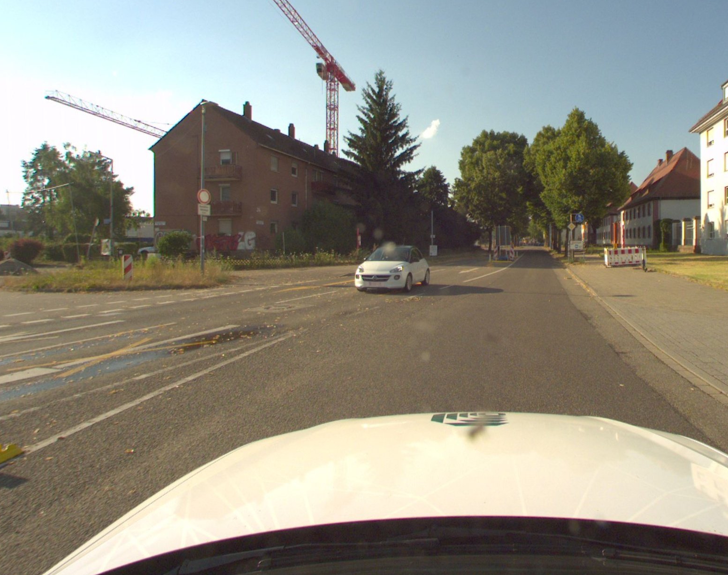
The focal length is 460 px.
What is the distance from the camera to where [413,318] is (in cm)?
940

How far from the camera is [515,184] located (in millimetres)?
51522

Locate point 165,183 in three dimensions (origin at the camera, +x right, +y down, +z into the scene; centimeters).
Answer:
(-1576, -861, 4116)

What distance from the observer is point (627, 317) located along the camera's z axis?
8.75 metres

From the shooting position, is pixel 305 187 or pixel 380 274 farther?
pixel 305 187

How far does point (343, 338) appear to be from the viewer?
7.59 meters

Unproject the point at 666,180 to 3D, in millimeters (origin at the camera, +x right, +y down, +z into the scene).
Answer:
(39234, -13546, 51653)

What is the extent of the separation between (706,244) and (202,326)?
138 ft

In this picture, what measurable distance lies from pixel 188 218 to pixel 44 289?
22.4 metres

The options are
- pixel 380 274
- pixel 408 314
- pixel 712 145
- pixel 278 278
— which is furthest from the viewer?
pixel 712 145

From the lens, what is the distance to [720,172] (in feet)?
103

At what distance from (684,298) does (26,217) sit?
341 feet

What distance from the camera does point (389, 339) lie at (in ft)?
24.3

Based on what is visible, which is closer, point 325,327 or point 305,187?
point 325,327

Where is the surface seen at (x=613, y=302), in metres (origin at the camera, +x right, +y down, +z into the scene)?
(6.50, 0.46, 10.94)

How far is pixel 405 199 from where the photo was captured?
43707mm

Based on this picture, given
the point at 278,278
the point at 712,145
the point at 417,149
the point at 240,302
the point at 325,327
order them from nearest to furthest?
the point at 325,327
the point at 240,302
the point at 278,278
the point at 712,145
the point at 417,149

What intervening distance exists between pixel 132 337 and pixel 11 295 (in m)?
13.2

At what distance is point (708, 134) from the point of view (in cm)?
3369

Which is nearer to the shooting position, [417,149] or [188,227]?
[188,227]

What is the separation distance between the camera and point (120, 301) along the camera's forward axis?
15272mm

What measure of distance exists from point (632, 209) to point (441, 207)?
3117 cm

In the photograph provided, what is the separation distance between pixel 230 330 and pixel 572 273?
18756mm
